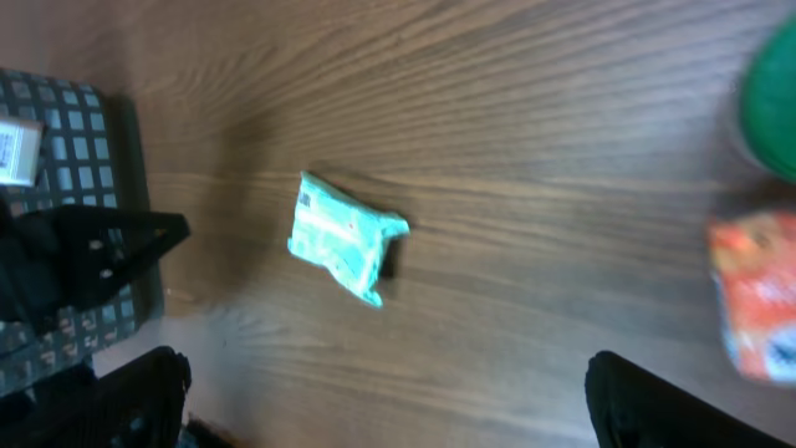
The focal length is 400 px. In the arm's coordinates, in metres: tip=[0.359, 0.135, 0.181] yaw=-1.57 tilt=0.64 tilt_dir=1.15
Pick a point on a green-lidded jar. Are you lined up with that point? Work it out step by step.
Green-lidded jar: at (766, 98)
Spot straight below the gripper: (567, 234)
Error right in the image ≈ 0.072 m
Error up in the image ≈ 0.068 m
Image right, in the arm's axes = (cos(yaw), sin(yaw)) = (cos(-1.57), sin(-1.57)) = (0.001, -1.000)
Image up, in the arm's axes = (-sin(yaw), cos(yaw)) = (1.000, 0.001)
Move = error right * image right + error up * image up = 0.072 * (0.001, -1.000) + 0.068 * (1.000, 0.001) = (0.068, -0.072) m
New position = tip + move = (0.359, 0.135) + (0.068, -0.072) = (0.427, 0.063) m
Length of the move = sqrt(0.068^2 + (-0.072)^2) = 0.099 m
Lined up (within 0.02 m)? 0.099 >= 0.02, so no
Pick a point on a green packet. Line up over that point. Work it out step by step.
Green packet: at (343, 232)
Spot straight below the gripper: (567, 234)
Error right in the image ≈ -0.164 m
Error up in the image ≈ -0.015 m
Image right, in the arm's axes = (cos(yaw), sin(yaw)) = (cos(-1.57), sin(-1.57)) = (0.001, -1.000)
Image up, in the arm's axes = (-sin(yaw), cos(yaw)) = (1.000, 0.001)
Move = error right * image right + error up * image up = -0.164 * (0.001, -1.000) + (-0.015) * (1.000, 0.001) = (-0.015, 0.164) m
New position = tip + move = (0.359, 0.135) + (-0.015, 0.164) = (0.344, 0.299) m
Length of the move = sqrt((-0.015)^2 + 0.164^2) = 0.165 m
Lined up before the move (within 0.02 m)? 0.165 >= 0.02, so no
